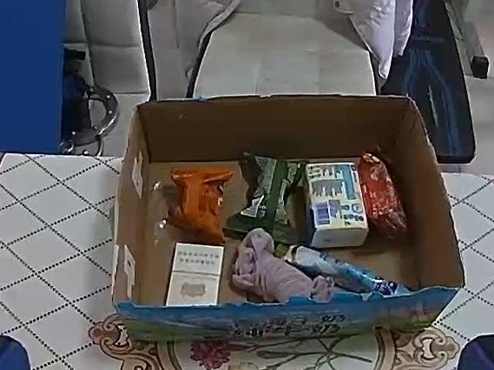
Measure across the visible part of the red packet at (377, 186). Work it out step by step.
Actual span ≈ 10.8 cm
Edges: (367, 153), (393, 239)
Apparent span = sqrt((393 - 367)^2 + (239 - 153)^2) = 90 px
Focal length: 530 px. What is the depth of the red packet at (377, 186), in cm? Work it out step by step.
Distance from the camera = focal length * actual span / apparent span = 530 * 10.8 / 90 = 63.6 cm
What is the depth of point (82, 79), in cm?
119.3
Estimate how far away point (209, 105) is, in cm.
64.5
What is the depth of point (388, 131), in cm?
66.5
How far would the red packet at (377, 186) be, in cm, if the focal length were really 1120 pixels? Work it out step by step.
Distance from the camera = focal length * actual span / apparent span = 1120 * 10.8 / 90 = 134.4 cm
